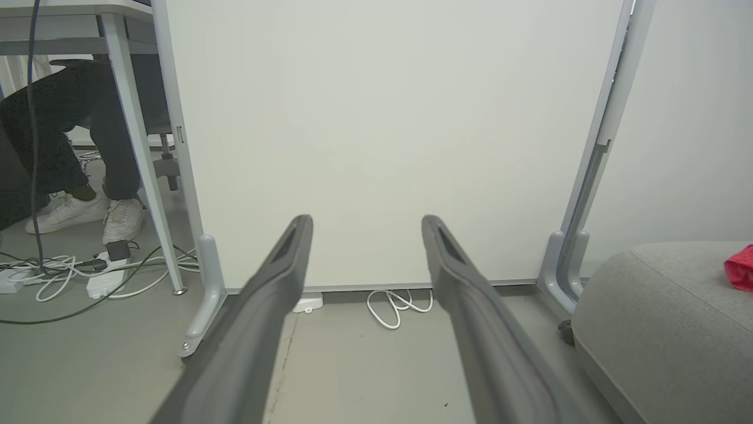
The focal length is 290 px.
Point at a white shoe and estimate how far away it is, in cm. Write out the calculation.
Pixel: (74, 211)
Edge pixels: (67, 193), (75, 224)
Span in pixels = √((75 − 67)² + (224 − 193)²) = 32 px
Physical span ≈ 14.6 cm
Depth = focal length × physical span ÷ span in pixels = 290 × 14.6 ÷ 32 = 132.3 cm
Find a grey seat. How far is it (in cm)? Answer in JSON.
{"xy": [662, 318], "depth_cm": 43.8}
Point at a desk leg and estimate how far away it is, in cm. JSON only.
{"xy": [113, 25], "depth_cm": 62.2}
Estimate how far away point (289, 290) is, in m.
0.082
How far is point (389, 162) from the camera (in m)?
0.694
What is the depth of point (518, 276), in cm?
86.7
